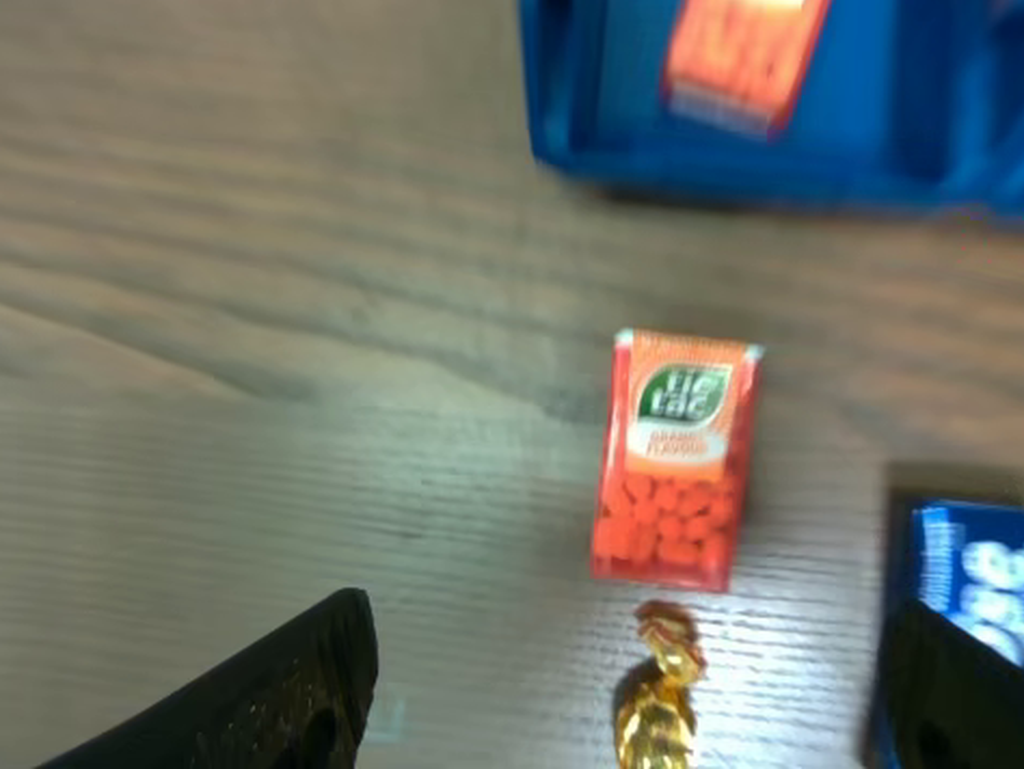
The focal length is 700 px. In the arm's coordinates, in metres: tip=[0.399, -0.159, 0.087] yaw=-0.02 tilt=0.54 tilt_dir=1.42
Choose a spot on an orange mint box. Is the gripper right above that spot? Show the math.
Orange mint box: pixel (675, 461)
Where the gripper would land: (609, 546)
Error right in the image ≈ 0.016 m
Error up in the image ≈ 0.022 m
Image right, in the arm's axes = (cos(yaw), sin(yaw)) = (cos(-0.02), sin(-0.02)) = (1.000, -0.020)
Image up, in the arm's axes = (-sin(yaw), cos(yaw)) = (0.020, 1.000)
Move = error right × image right + error up × image up = 0.016 × (1.000, -0.020) + 0.022 × (0.020, 1.000) = (0.016, 0.022) m
Target = tip + move = (0.399, -0.159) + (0.016, 0.022) = (0.415, -0.137) m
Length of the move = √(0.016² + 0.022²) = 0.027 m
Lined up (within 0.02 m)? 0.027 ≥ 0.02, so no
